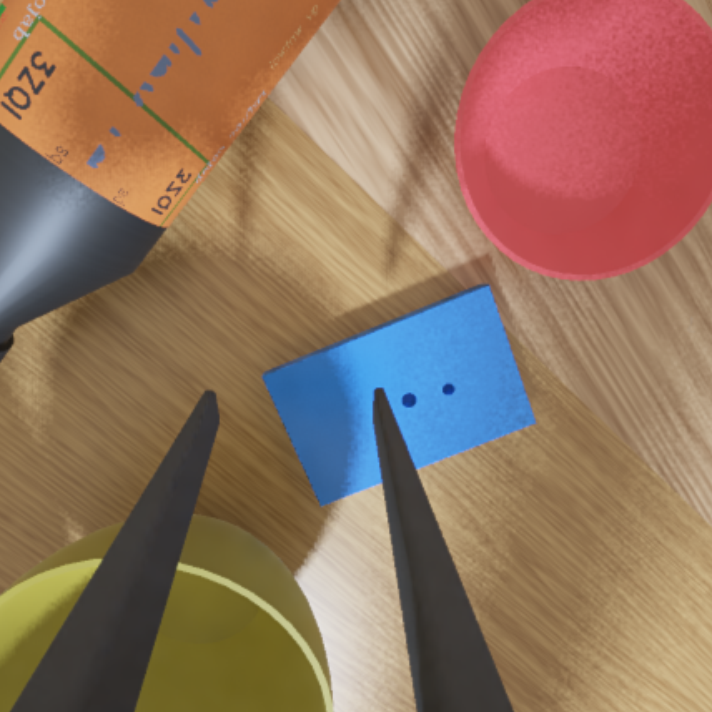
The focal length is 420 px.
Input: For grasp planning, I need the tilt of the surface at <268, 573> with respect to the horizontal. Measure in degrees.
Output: 79
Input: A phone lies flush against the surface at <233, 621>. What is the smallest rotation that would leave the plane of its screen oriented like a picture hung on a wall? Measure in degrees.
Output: 90
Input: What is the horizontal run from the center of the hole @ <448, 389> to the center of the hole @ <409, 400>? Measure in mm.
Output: 16
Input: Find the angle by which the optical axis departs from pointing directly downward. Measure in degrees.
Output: 13
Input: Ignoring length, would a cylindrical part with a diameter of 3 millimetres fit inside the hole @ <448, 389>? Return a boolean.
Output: true
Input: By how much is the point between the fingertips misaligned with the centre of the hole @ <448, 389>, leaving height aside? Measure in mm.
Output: 60
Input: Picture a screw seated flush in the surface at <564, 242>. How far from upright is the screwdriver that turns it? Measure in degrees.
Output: 46
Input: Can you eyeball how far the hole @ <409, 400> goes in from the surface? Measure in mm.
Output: 6
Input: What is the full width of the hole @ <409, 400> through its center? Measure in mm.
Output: 6
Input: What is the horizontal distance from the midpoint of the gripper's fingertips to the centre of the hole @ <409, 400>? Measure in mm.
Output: 45
